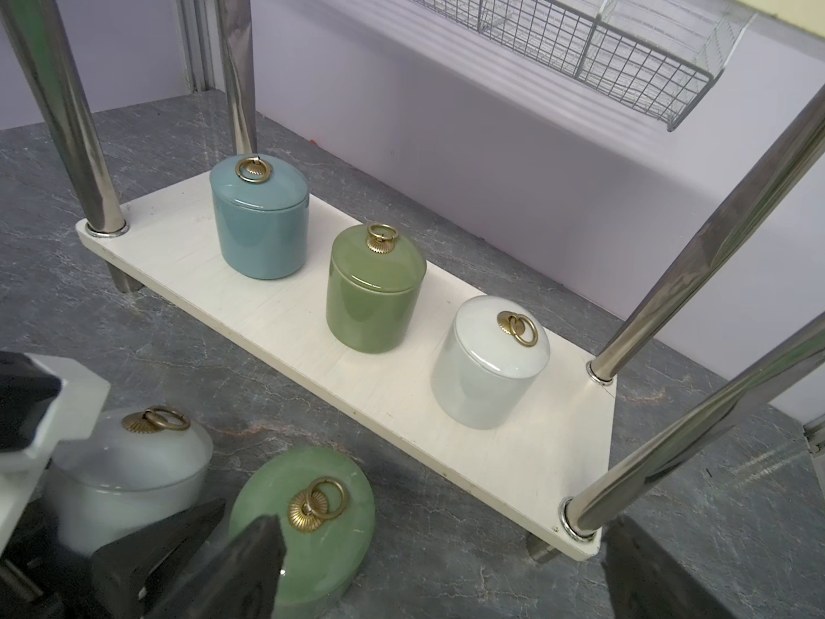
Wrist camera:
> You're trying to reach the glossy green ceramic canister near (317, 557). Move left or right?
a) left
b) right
a)
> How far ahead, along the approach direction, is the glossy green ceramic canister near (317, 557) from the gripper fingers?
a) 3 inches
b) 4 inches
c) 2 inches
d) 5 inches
a)
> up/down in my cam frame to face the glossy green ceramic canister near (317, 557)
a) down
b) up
a)
